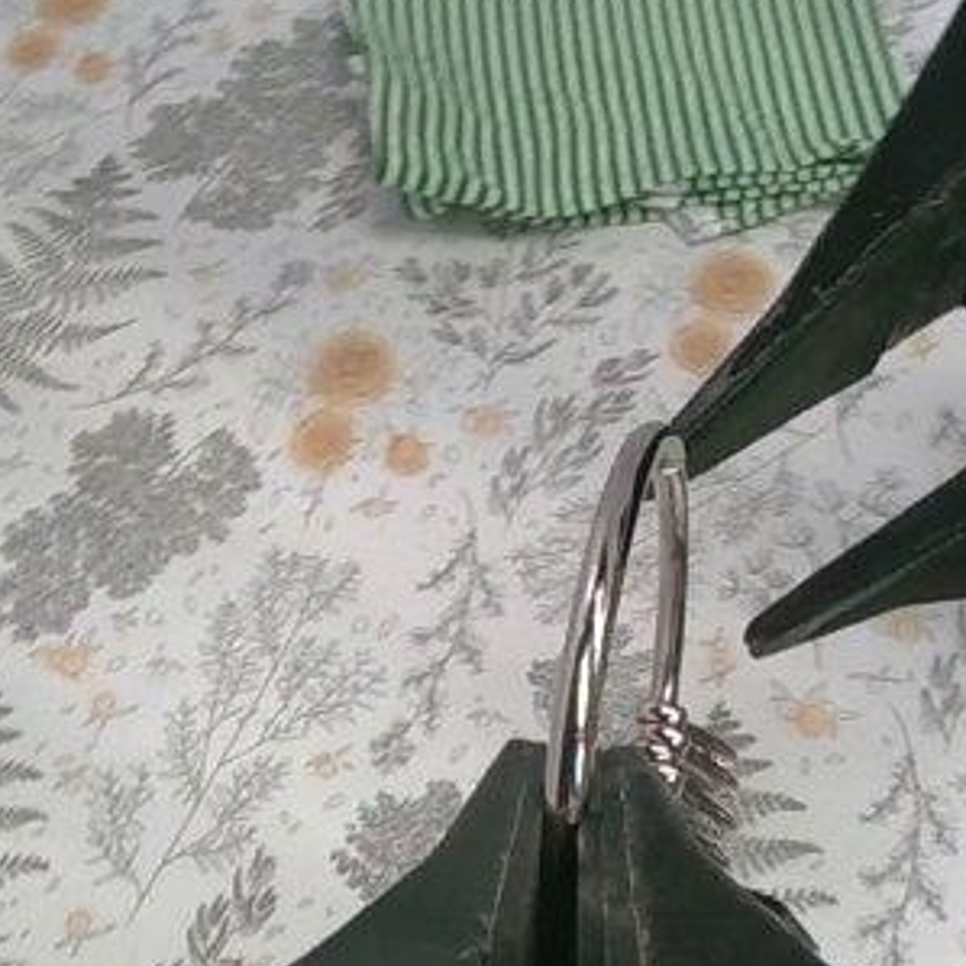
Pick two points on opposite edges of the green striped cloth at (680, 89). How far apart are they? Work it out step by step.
Real size ≈ 26.4 cm
Opposite edges: (371, 112), (900, 73)
Apparent size = √((900 − 371)² + (112 − 73)²) = 530 px
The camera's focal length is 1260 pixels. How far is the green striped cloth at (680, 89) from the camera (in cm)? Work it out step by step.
Distance = focal length × real size / apparent size = 1260 × 26.4 / 530 = 62.8 cm
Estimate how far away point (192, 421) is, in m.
0.56
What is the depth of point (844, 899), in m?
0.47
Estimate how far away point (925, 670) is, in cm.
51.0
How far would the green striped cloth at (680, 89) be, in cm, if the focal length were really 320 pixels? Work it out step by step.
Distance = focal length × real size / apparent size = 320 × 26.4 / 530 = 15.9 cm
